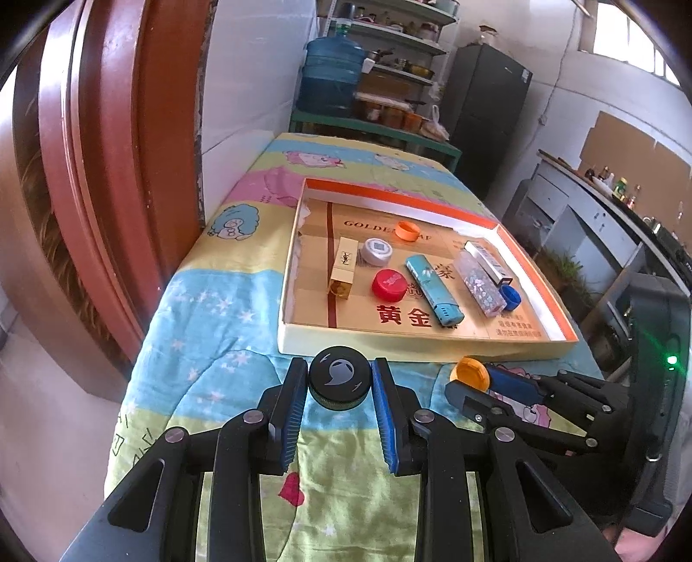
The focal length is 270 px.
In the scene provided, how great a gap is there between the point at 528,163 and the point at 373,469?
2576mm

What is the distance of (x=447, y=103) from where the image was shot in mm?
1692

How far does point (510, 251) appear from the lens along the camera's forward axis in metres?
0.323

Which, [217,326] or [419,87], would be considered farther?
[419,87]

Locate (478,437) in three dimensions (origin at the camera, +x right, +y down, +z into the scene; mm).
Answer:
(42, 43, 65)

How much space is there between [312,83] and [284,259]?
109.5 cm

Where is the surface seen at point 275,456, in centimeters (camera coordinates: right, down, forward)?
(-1.8, 4.3, 6.1)

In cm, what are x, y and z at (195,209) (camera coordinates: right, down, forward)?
(-14.7, -8.7, 23.1)

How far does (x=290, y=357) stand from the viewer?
0.561ft

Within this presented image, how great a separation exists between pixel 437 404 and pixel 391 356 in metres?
0.049

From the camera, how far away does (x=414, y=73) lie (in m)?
1.530

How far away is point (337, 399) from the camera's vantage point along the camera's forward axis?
4.09 inches

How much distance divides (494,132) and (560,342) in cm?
234.9

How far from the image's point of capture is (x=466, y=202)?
19.42 inches

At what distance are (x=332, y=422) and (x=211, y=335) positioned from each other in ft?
0.325

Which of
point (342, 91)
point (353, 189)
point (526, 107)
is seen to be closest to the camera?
point (353, 189)

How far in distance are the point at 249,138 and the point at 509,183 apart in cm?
243.6

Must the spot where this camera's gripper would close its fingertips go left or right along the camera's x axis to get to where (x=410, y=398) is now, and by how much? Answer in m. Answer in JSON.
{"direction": "right", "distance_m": 0.025}

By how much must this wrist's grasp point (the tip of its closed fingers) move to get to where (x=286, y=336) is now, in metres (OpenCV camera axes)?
(-0.032, -0.011, 0.024)

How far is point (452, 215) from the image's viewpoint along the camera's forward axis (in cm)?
34.5

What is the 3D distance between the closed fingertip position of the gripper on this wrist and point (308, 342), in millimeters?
36

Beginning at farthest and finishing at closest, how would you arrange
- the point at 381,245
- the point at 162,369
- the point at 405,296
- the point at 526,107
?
the point at 526,107 > the point at 381,245 > the point at 405,296 > the point at 162,369

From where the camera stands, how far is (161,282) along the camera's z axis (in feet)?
0.668

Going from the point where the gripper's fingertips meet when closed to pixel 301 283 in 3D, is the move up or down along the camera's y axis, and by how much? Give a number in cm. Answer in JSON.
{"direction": "up", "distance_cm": 4.5}

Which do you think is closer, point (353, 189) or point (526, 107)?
point (353, 189)

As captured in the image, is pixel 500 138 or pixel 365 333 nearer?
pixel 365 333

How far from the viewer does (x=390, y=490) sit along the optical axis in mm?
120
